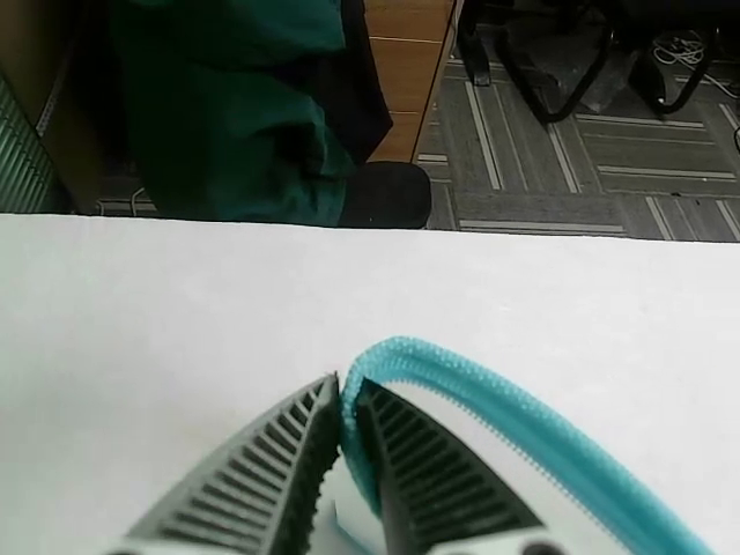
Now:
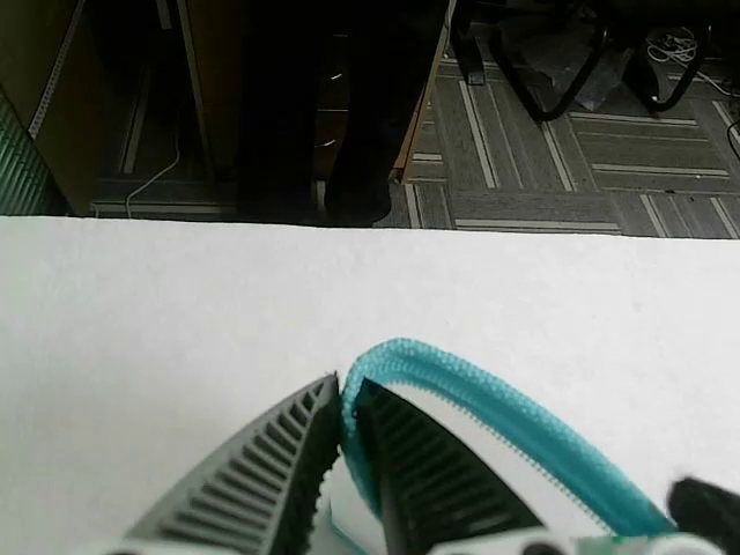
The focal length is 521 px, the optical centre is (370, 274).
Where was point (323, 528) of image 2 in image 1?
[325, 529]
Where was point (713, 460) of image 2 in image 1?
[719, 465]
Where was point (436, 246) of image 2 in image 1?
[441, 247]
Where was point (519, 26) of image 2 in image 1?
[526, 27]
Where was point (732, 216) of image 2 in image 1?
[738, 220]
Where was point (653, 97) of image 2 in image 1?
[660, 99]
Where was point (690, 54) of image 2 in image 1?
[698, 57]
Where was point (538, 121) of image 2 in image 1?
[544, 123]
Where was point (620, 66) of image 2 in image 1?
[626, 68]
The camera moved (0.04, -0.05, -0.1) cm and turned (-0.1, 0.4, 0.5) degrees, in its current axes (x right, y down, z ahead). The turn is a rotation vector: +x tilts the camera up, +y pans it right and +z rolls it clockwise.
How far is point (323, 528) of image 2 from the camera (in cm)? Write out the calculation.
In image 1: (325, 529)
Lens distortion: small
Corrected for the turn = (325, 529) rotated by (0.1, -0.4, -0.5) degrees = (324, 528)
Shift in x = 324 - 323 = 1 px, too small to triangulate
Depth by eye ~ 27.0 cm
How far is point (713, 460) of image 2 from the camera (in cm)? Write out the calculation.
In image 1: (719, 465)
Lens distortion: small
Corrected for the turn = (719, 465) rotated by (0.1, -0.4, -0.5) degrees = (715, 460)
Shift in x = 715 - 713 = 2 px, too small to triangulate
Depth by eye ~ 31.9 cm
